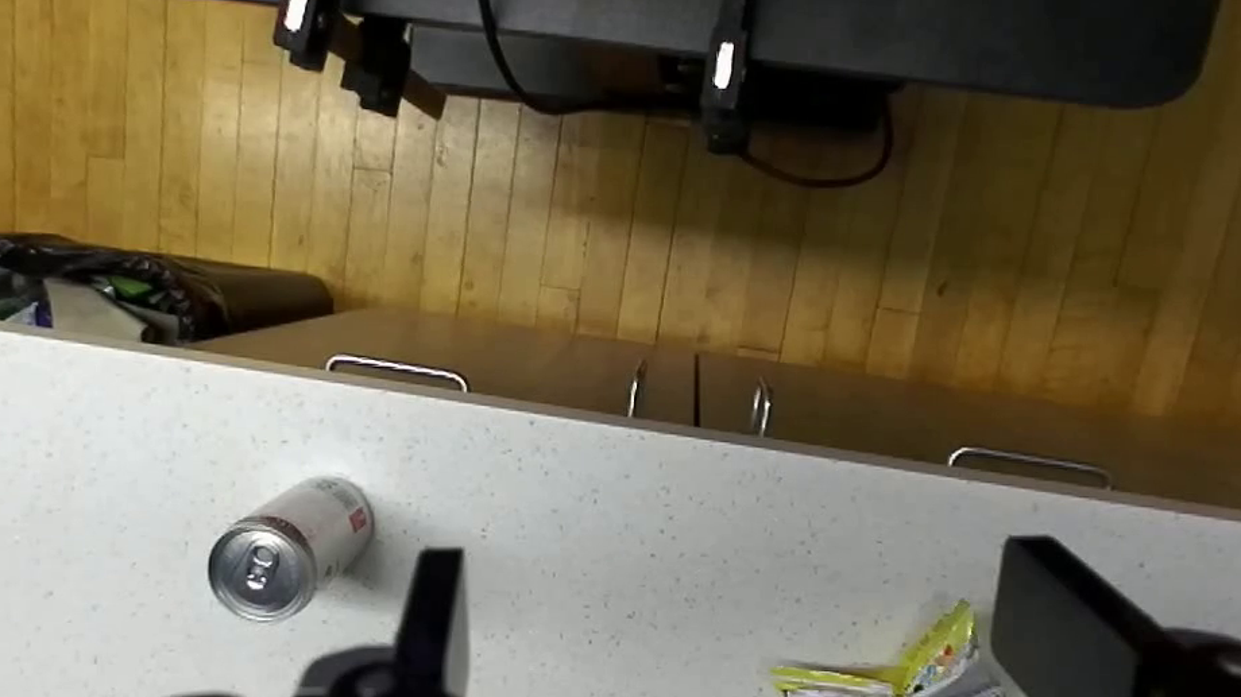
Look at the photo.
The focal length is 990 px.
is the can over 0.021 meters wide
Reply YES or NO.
YES
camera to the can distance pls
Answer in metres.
0.501
